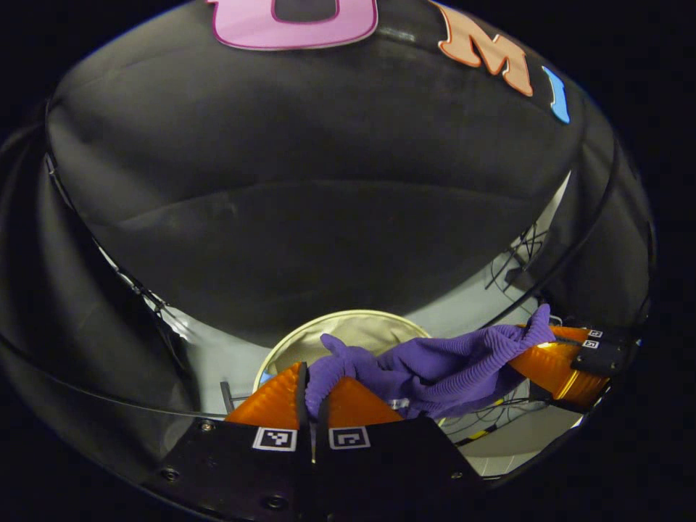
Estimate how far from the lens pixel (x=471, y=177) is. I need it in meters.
Roughly 0.390 m from the viewpoint.

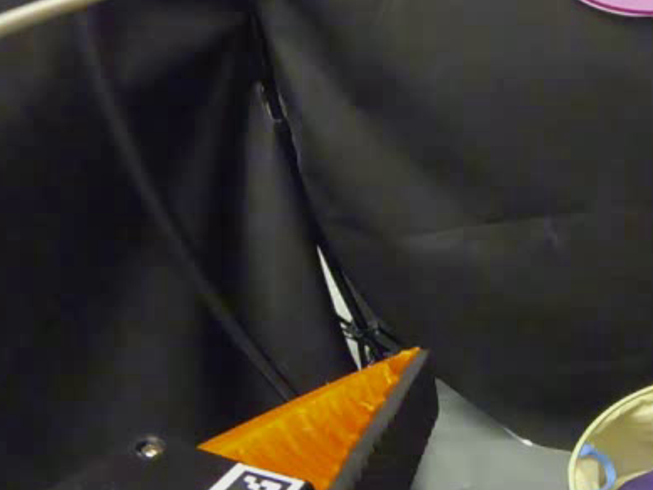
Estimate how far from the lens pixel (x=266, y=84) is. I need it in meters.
Roughly 0.676 m from the viewpoint.

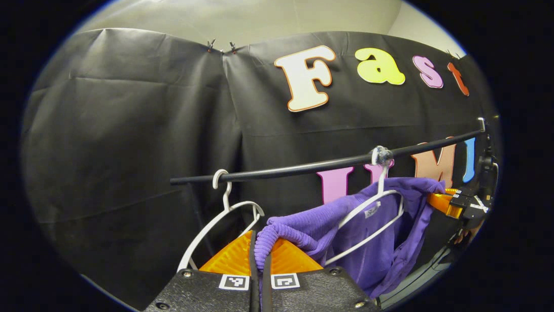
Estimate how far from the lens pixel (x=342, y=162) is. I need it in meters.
Roughly 0.245 m from the viewpoint.

